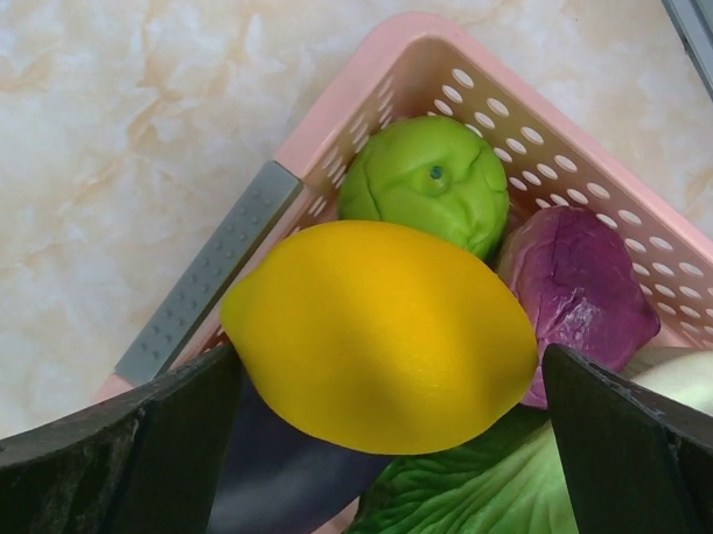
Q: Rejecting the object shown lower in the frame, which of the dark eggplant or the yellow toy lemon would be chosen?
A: the yellow toy lemon
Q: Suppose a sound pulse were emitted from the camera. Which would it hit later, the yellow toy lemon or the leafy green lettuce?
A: the leafy green lettuce
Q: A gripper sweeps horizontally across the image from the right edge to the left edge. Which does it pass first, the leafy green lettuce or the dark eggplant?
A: the leafy green lettuce
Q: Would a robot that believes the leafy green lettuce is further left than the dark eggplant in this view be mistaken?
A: yes
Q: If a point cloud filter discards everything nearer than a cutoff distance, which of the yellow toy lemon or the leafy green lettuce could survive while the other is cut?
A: the leafy green lettuce
